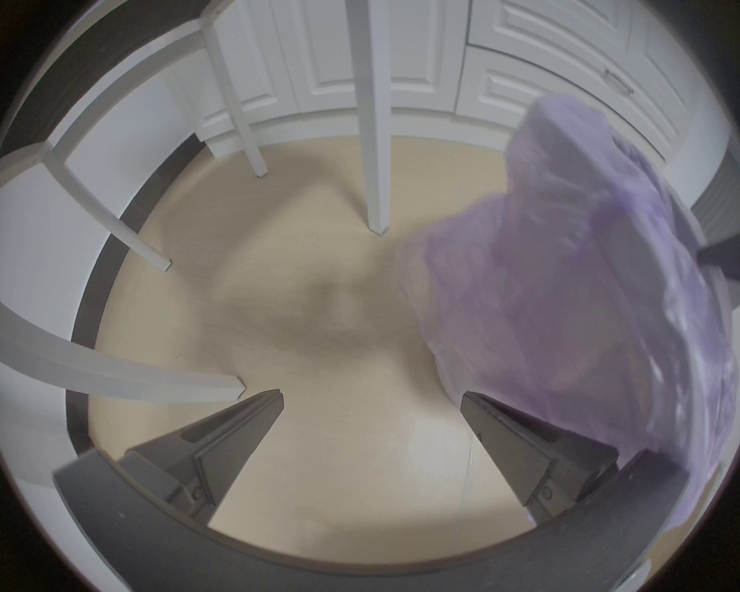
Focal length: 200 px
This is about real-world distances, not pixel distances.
What distance is there between the spot at pixel (359, 361) and the spot at pixel (228, 345)? roughly 206 mm
What distance is there between the spot at pixel (425, 201) and the spot at pixel (318, 473)? roughly 461 mm
What distance is there between the spot at pixel (365, 389) and the spot at pixel (407, 137)? roughly 610 mm
